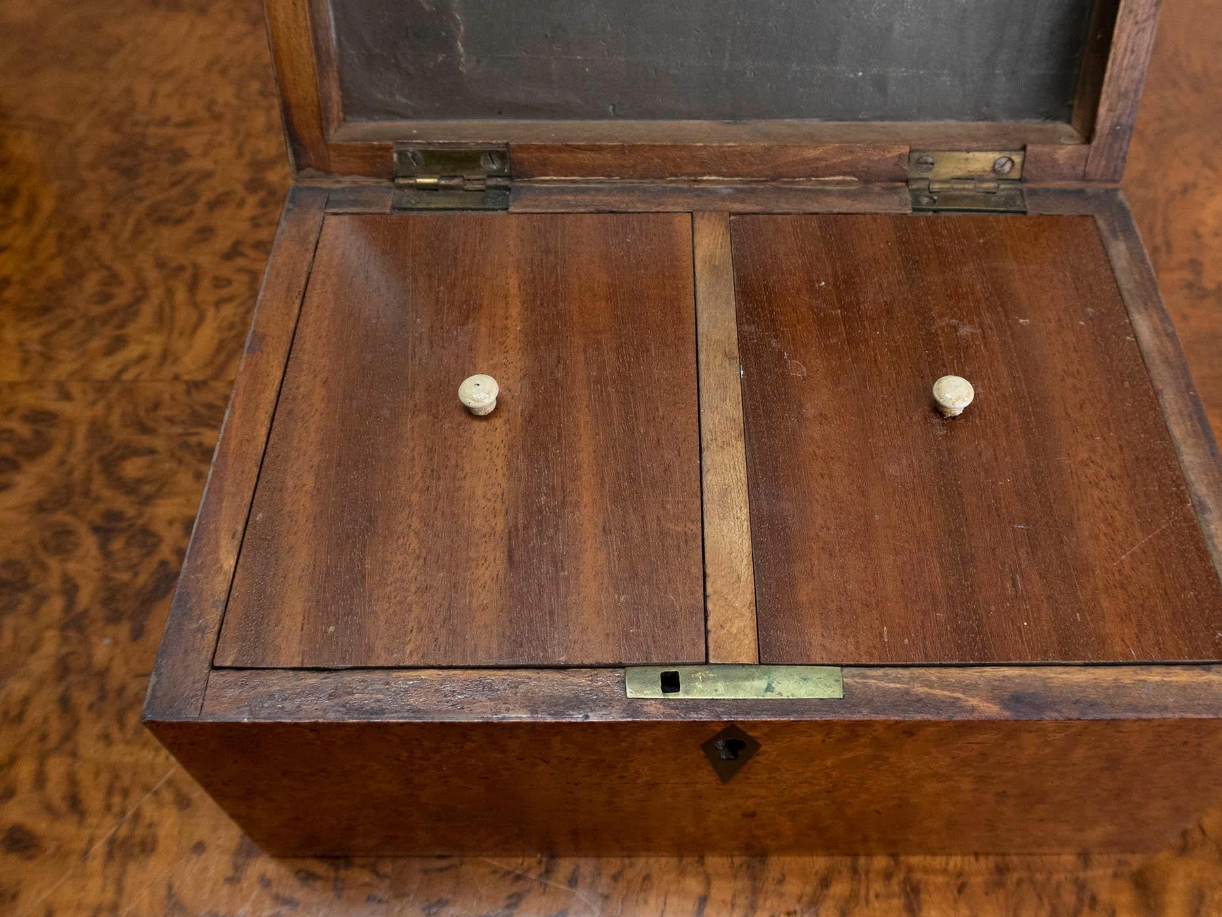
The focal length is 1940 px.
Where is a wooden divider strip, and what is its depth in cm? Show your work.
Position in the image: (722, 448)
Endpoints: (709, 212), (731, 657)
Apparent span = √((731 - 709)² + (657 - 212)²) = 446 px
Actual span ≈ 10.9 cm
Depth = focal length · actual span / apparent span = 1940 · 10.9 / 446 = 47.4 cm
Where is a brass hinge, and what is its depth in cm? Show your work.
Position in the image: (966, 180)
Endpoints: (908, 179), (1020, 179)
Apparent span = 1020 - 908 = 112 px
Actual span ≈ 3.1 cm
Depth = focal length · actual span / apparent span = 1940 · 3.1 / 112 = 53.7 cm
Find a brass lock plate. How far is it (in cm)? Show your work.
Position in the image: (733, 683)
Endpoints: (625, 683), (840, 683)
Apparent span = 840 - 625 = 215 px
Actual span ≈ 4.9 cm
Depth = focal length · actual span / apparent span = 1940 · 4.9 / 215 = 44.2 cm
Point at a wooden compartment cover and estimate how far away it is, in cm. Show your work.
Position in the image: (972, 482)
Endpoints: (741, 219), (1160, 660)
Apparent span = √((1160 - 741)² + (660 - 219)²) = 608 px
Actual span ≈ 15.1 cm
Depth = focal length · actual span / apparent span = 1940 · 15.1 / 608 = 48.2 cm
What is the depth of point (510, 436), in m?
0.48
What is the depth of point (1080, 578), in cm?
46.1
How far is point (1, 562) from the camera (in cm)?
55.5
